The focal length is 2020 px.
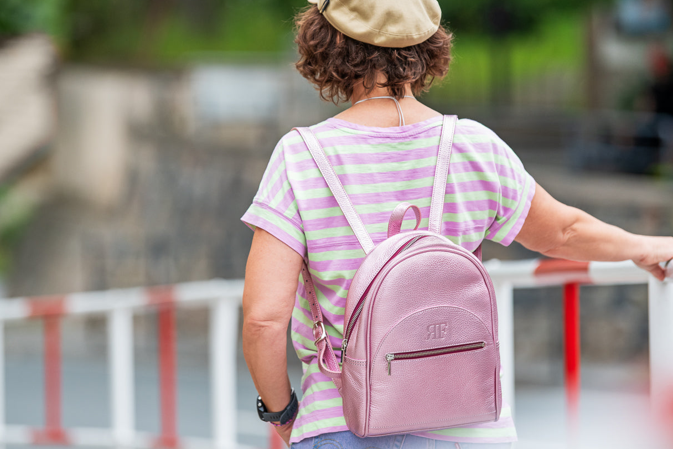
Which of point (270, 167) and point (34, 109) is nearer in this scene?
point (270, 167)

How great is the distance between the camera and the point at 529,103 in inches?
1949

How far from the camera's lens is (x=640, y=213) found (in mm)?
22757

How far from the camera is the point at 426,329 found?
10.9ft

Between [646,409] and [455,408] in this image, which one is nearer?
[646,409]

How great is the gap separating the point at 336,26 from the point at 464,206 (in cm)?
39

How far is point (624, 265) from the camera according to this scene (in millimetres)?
4544

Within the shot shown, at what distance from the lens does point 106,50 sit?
48.1 meters

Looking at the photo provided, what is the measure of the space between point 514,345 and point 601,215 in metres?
1.83

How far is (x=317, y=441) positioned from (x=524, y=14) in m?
34.1

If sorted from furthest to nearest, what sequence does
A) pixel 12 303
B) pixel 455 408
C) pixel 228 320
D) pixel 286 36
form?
pixel 286 36 → pixel 12 303 → pixel 228 320 → pixel 455 408

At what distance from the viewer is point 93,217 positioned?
4404cm

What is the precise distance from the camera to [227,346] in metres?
8.67

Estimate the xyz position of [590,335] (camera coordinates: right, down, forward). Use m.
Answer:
(2.80, 1.22, 22.30)

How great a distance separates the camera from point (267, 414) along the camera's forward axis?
12.2ft

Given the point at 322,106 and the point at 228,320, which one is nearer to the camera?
the point at 228,320

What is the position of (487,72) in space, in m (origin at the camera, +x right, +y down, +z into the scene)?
(3.81, -3.81, 50.73)

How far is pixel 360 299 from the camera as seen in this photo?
3.29m

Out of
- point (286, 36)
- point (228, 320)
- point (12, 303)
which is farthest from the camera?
point (286, 36)

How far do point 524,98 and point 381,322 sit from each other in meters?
47.0

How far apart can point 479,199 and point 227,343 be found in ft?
17.0

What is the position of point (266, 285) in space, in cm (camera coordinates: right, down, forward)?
(-12, 10, 344)

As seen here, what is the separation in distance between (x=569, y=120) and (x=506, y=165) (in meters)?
33.4
